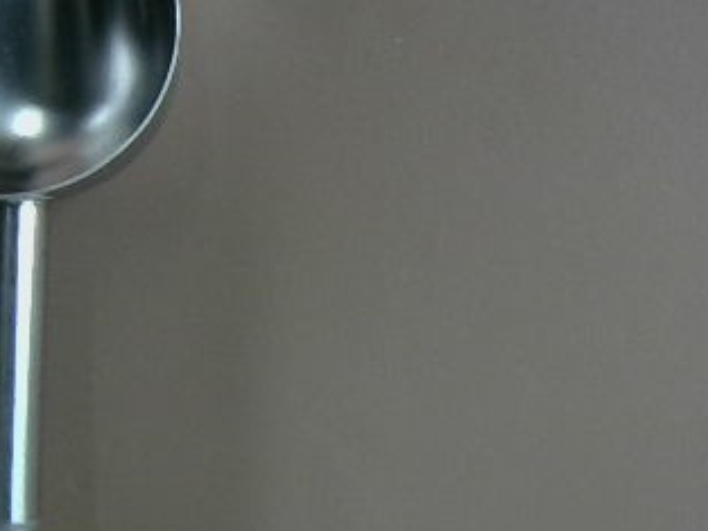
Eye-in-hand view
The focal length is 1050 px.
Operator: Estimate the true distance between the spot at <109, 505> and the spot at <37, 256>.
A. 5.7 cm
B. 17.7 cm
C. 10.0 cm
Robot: C
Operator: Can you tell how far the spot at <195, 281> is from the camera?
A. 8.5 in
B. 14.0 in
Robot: B
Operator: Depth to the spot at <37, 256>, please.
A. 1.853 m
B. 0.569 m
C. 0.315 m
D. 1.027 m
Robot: C
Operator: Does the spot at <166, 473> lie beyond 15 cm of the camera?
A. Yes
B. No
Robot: A
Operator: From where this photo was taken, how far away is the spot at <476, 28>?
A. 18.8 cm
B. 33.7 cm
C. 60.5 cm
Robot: B
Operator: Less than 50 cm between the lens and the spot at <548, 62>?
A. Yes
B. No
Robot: A
